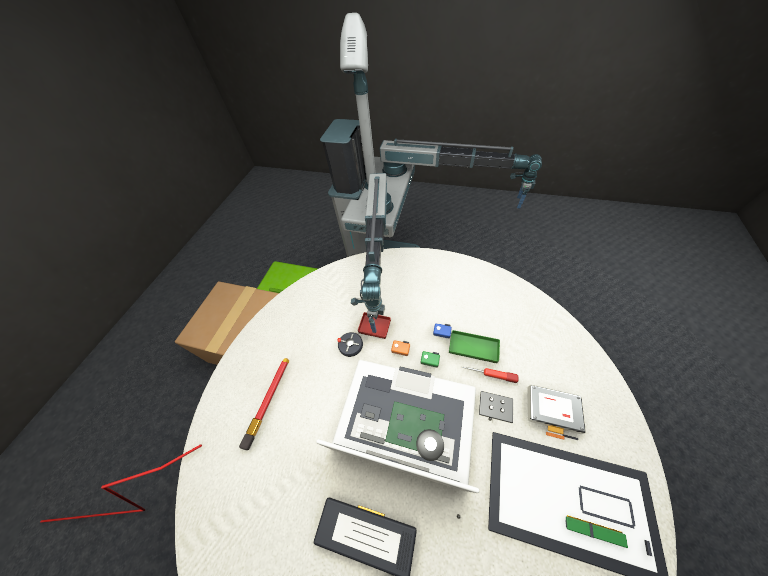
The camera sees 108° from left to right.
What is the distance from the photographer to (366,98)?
1.222 m

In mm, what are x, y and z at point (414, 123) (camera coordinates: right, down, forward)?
(280, -1510, 2568)

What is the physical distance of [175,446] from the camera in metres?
1.718

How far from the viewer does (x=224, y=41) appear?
7.944 ft

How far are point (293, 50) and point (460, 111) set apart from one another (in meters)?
1.492

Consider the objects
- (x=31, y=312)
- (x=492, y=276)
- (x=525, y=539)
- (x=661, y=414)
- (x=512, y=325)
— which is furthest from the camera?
(x=31, y=312)

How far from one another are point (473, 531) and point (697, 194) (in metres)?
3.318

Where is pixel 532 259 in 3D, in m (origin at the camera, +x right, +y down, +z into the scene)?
(1.245, -0.239, 2.345)

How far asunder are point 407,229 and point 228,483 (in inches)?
87.22

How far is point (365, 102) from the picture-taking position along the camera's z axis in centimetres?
123.0

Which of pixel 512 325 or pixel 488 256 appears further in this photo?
pixel 488 256

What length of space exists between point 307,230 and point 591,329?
248.5cm

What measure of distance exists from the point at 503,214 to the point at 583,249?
731mm

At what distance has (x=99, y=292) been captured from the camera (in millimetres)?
2119

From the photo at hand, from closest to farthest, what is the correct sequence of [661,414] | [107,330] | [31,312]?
[661,414] → [31,312] → [107,330]

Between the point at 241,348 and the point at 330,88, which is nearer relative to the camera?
the point at 241,348

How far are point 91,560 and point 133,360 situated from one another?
1125mm

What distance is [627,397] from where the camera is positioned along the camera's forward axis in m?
1.042

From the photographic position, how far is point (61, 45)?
1.708 meters

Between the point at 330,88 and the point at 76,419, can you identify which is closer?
the point at 76,419

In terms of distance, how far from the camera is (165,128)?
2.373 meters

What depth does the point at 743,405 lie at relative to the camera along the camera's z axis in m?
1.634

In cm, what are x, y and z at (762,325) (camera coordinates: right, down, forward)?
(256.2, 25.4, 189.4)
